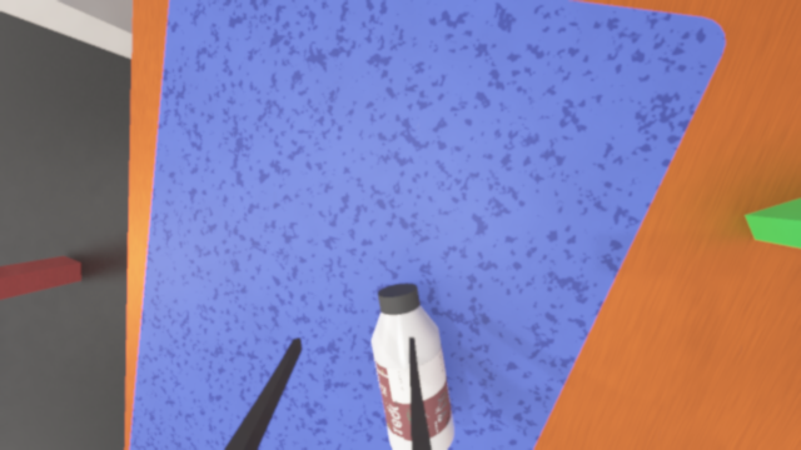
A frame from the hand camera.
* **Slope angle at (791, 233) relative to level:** 90°
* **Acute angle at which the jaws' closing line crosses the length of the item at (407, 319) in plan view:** 81°
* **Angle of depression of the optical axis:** 72°
